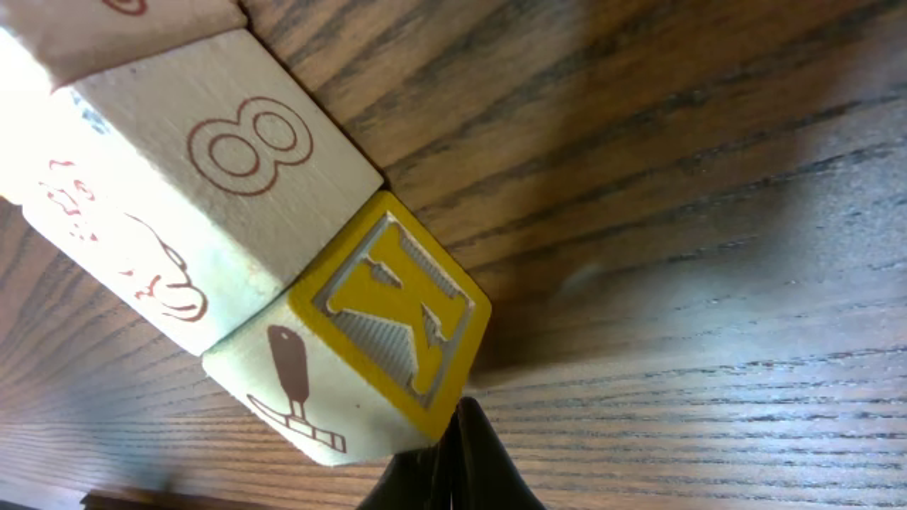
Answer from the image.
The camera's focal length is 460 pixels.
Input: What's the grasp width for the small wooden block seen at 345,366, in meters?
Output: 0.040 meters
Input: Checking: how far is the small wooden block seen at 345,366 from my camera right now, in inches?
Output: 2.5 inches
